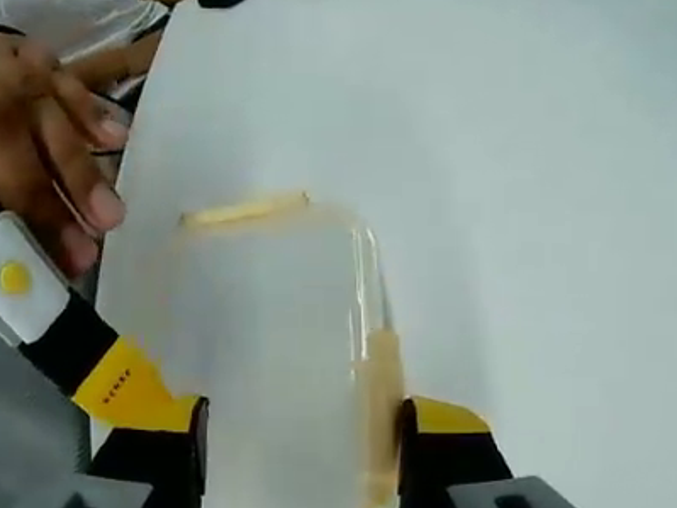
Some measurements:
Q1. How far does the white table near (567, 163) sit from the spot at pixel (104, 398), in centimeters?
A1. ~27.8 centimeters

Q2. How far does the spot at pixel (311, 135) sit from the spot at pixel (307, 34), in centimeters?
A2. ~13.9 centimeters

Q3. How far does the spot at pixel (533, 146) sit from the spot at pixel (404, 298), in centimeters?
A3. ~13.9 centimeters

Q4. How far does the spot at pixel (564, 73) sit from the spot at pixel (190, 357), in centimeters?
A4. ~36.1 centimeters

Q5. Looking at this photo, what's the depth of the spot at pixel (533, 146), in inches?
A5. ~8.4 inches

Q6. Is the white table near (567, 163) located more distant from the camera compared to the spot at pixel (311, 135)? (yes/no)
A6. no

